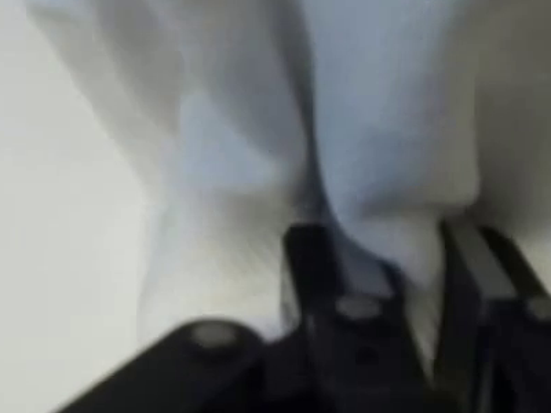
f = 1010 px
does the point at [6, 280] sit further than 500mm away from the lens No
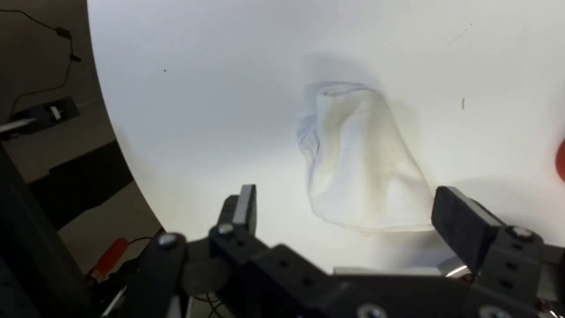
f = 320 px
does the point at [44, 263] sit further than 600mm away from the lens No
